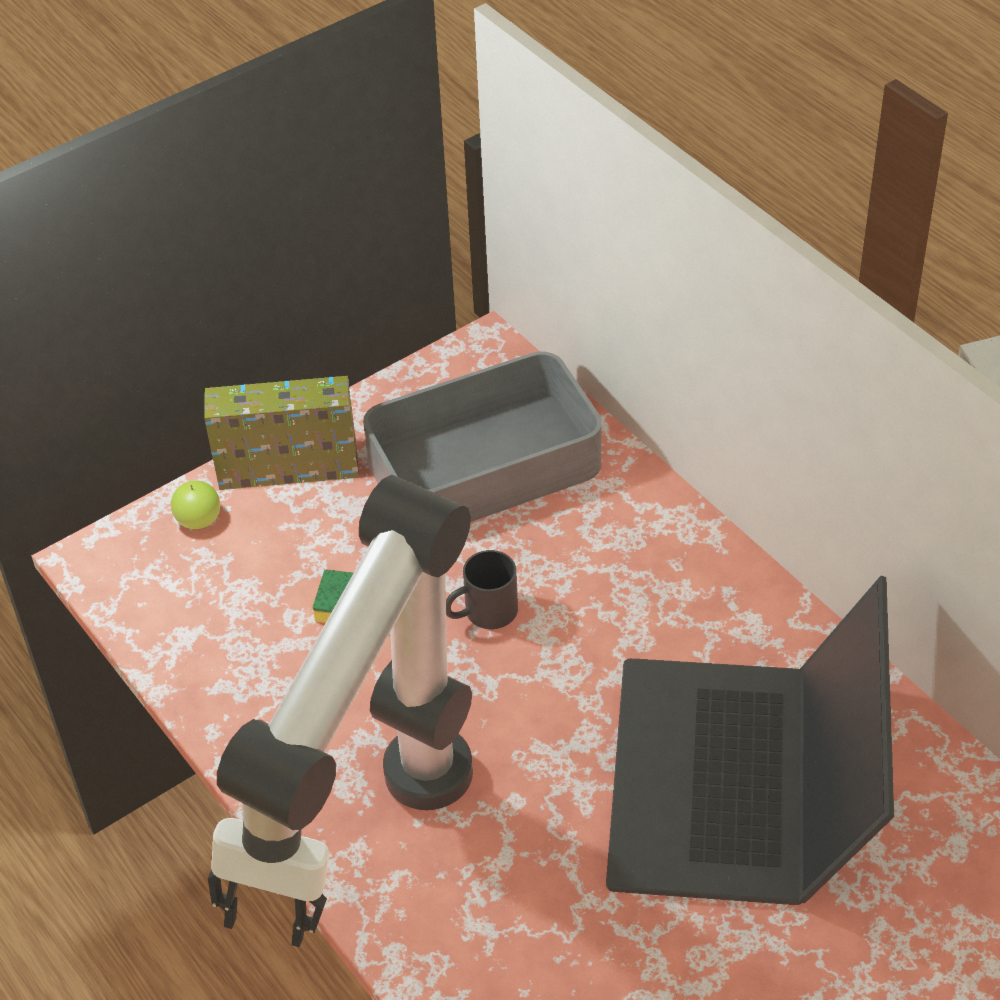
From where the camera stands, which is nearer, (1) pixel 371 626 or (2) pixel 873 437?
(1) pixel 371 626

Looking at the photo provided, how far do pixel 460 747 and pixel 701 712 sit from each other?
12.58 inches

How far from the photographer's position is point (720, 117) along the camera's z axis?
4.910 m

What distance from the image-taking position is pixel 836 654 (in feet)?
8.324

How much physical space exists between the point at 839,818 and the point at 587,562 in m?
0.584

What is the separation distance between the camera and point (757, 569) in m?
2.771

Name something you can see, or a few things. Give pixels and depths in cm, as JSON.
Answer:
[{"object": "laptop", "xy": [754, 768], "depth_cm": 253.4}, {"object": "box", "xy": [281, 432], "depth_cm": 283.0}]

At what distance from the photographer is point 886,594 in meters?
2.465

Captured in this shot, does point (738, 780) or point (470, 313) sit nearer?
point (738, 780)

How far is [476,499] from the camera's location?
111.00 inches

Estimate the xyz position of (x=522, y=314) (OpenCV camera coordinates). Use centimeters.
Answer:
(3.5, -28.6, 307.0)

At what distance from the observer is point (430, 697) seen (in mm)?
2391

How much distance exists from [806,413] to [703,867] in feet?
1.920

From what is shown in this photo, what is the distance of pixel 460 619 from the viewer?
273.0cm

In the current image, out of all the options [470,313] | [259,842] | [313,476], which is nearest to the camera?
[259,842]

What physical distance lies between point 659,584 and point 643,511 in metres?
0.137

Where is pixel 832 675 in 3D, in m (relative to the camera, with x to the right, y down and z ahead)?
(0.422, 0.223, 2.528)

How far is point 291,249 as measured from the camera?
9.825 feet
